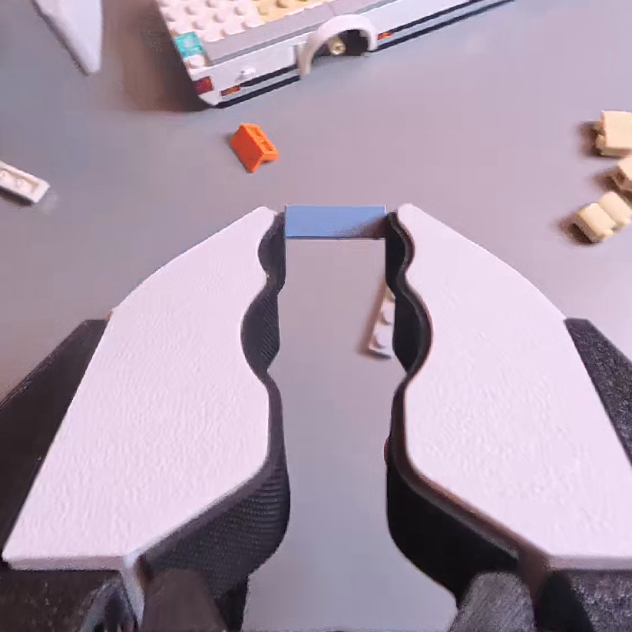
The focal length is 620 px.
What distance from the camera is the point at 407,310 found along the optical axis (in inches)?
3.93

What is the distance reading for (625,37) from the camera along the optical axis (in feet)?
0.76

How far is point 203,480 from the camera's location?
73mm

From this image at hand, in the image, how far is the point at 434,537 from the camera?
74 mm

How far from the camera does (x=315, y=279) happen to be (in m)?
0.21

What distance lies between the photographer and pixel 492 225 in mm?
211
